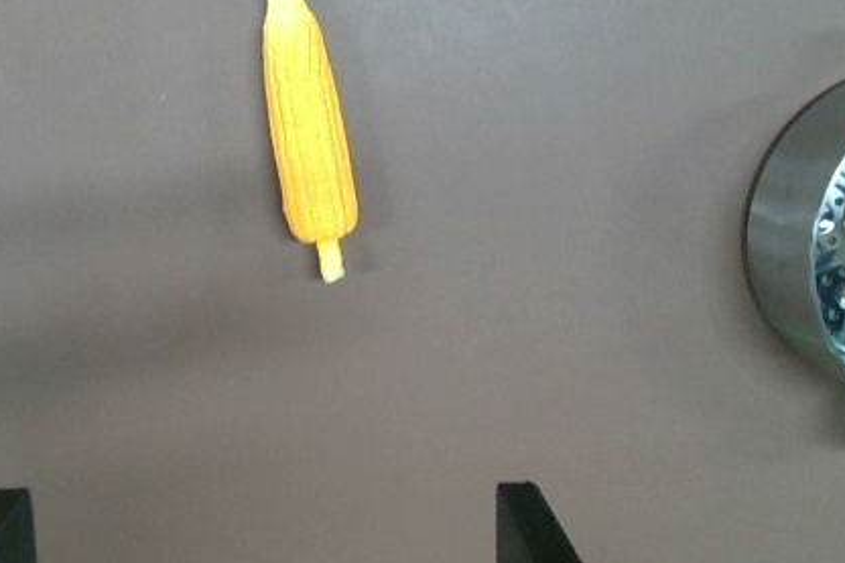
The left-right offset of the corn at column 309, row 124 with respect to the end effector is 0.007 meters to the right.
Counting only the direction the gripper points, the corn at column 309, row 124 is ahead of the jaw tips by 0.365 meters.
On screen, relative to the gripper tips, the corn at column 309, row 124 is higher.
